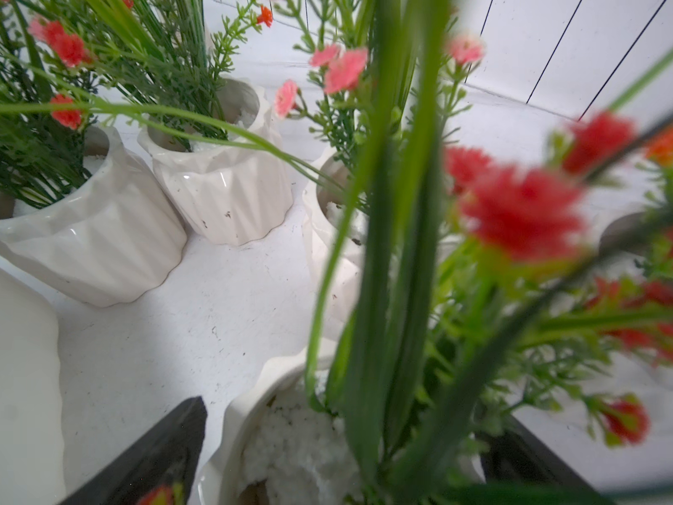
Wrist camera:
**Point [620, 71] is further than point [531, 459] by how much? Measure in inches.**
7.9 inches, approximately.

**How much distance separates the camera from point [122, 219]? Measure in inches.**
It's 6.6 inches away.

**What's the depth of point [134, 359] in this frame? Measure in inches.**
It's 7.1 inches away.

